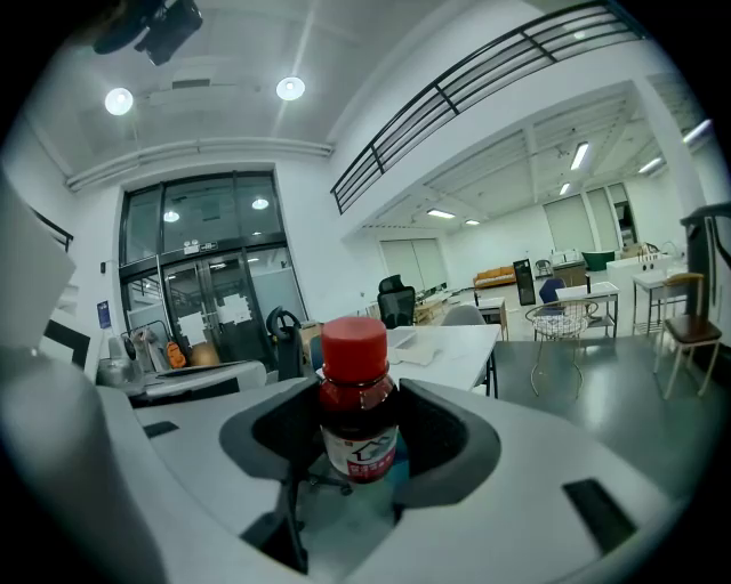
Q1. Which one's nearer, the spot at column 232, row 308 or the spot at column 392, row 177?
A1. The spot at column 392, row 177.

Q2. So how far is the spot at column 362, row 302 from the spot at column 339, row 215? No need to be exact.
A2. ~2.1 meters.

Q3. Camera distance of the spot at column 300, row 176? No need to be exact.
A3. ~3.3 meters.

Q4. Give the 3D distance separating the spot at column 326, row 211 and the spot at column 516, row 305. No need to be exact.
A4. ~4.9 meters.

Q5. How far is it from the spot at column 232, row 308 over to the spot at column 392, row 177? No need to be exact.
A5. ~3.4 meters.

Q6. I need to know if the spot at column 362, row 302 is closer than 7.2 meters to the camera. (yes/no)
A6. Yes.

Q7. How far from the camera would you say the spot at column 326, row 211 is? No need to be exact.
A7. ~3.6 meters.

